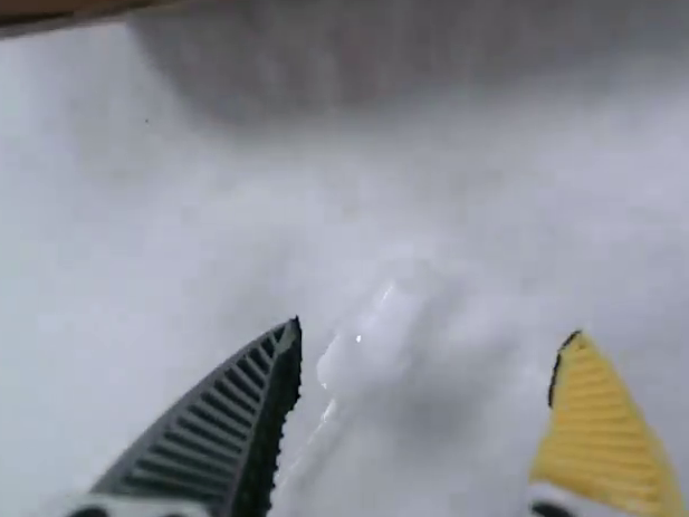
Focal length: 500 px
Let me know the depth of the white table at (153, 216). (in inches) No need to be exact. approximately 6 in
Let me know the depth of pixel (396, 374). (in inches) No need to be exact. approximately 6 in
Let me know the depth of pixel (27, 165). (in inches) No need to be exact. approximately 6 in
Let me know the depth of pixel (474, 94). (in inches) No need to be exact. approximately 5 in
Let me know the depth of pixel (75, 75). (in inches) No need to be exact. approximately 5 in
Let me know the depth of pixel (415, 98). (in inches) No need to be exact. approximately 5 in
